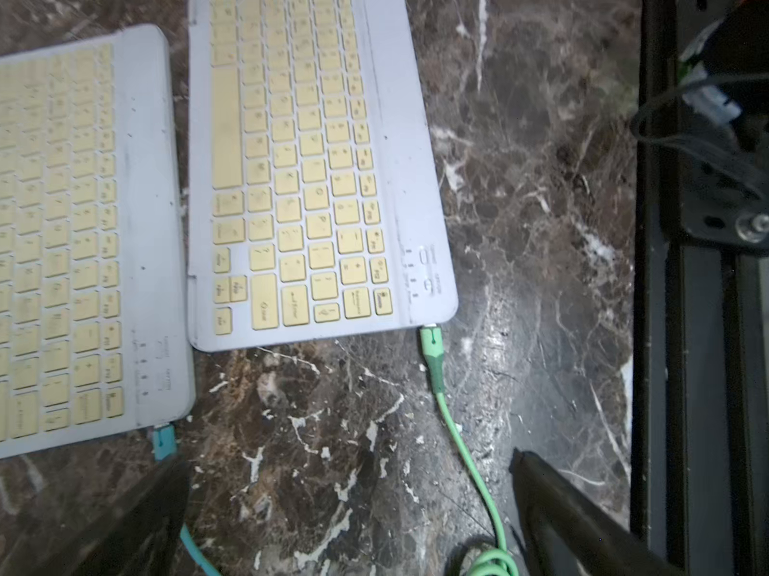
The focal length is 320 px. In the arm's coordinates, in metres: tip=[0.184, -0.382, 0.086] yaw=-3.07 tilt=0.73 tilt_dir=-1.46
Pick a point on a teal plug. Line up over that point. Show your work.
Teal plug: pixel (163, 441)
Going straight down, the gripper lands at: (356, 430)
Gap right in the picture ~ -0.099 m
Gap up in the picture ~ -0.004 m
Picture right, in the arm's axes = (cos(yaw), sin(yaw)) = (cos(-3.07), sin(-3.07)) = (-0.997, -0.072)
Picture up, in the arm's axes = (-sin(yaw), cos(yaw)) = (0.072, -0.997)
Move = gap right * picture right + gap up * picture up = -0.099 * (-0.997, -0.072) + (-0.004) * (0.072, -0.997) = (0.098, 0.011) m
Goal = tip + move = (0.184, -0.382) + (0.098, 0.011) = (0.282, -0.371) m
Length of the move = sqrt(0.098**2 + 0.011**2) = 0.099 m
Lined up to begin with (within 0.02 m)? 0.099 >= 0.02, so no
